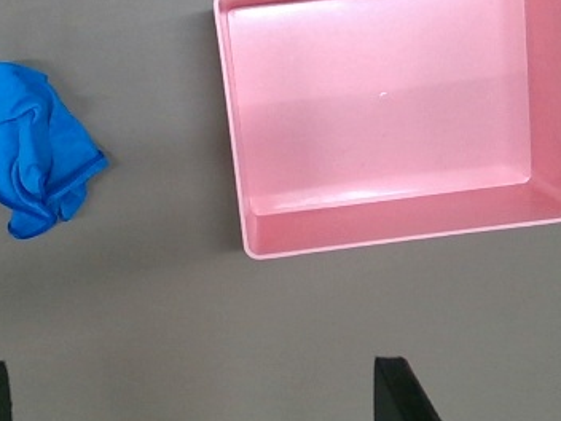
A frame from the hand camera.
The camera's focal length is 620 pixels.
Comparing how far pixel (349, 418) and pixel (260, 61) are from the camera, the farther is pixel (349, 418).
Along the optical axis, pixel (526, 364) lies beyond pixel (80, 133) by 5.1 inches.
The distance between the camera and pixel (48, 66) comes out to 23.2 inches.
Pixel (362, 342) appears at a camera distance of 27.4 inches.
